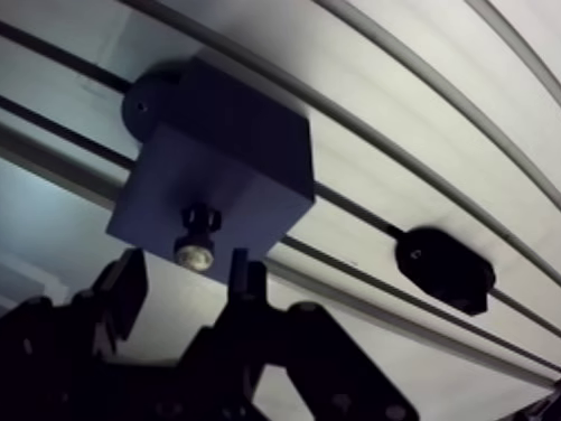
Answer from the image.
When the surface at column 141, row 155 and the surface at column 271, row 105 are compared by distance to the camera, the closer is the surface at column 141, row 155.
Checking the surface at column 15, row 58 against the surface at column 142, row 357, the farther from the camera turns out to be the surface at column 142, row 357.
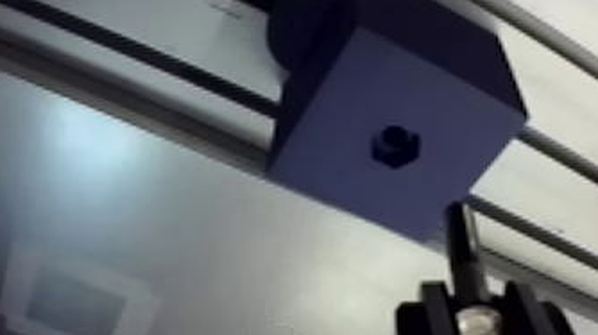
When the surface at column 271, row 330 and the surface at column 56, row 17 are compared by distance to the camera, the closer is the surface at column 56, row 17.
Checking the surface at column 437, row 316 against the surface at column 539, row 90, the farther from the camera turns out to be the surface at column 539, row 90.
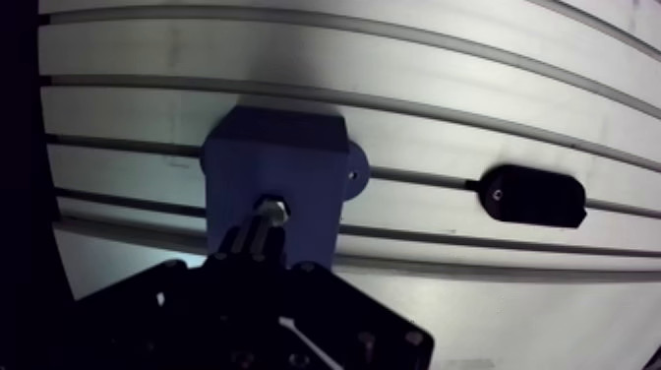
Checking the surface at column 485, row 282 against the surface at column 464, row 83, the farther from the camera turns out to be the surface at column 485, row 282.
